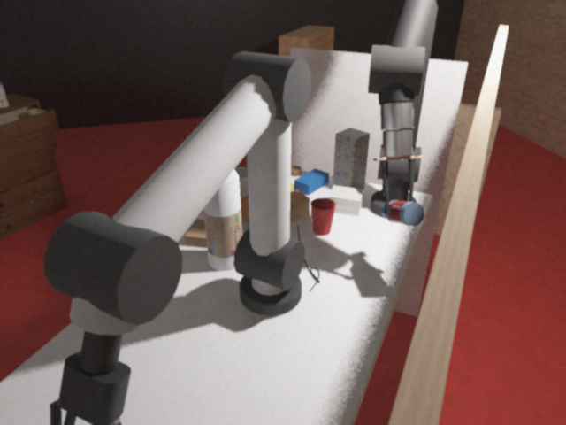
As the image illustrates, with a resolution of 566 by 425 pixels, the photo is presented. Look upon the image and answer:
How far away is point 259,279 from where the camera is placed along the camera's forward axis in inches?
37.65

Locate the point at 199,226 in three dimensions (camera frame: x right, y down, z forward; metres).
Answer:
(-0.228, 0.037, 1.234)

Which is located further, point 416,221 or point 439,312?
point 416,221

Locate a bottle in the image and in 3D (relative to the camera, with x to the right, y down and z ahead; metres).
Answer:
[404,212], at (0.260, 0.001, 0.967)

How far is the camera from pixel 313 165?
190.9 centimetres

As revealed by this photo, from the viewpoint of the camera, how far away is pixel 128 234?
0.513 m

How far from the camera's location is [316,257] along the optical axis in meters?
1.161

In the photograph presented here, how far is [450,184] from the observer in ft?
8.045

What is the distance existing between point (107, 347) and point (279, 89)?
18.01 inches

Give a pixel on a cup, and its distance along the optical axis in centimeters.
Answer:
[322,216], 120.5 centimeters

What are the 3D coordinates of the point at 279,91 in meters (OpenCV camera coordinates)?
(-0.006, -0.196, 0.736)

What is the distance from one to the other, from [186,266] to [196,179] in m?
0.568

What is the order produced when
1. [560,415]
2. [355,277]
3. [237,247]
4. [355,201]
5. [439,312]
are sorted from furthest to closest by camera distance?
[560,415] > [355,201] > [355,277] > [237,247] > [439,312]

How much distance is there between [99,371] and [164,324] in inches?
16.07

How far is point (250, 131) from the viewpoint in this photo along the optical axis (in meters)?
0.697

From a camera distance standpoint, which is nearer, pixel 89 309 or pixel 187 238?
pixel 89 309

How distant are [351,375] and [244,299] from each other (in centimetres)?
28.1

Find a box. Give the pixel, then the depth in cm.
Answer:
(350,158), 137.6 cm

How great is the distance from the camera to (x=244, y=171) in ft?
4.558

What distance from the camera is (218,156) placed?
64.1cm
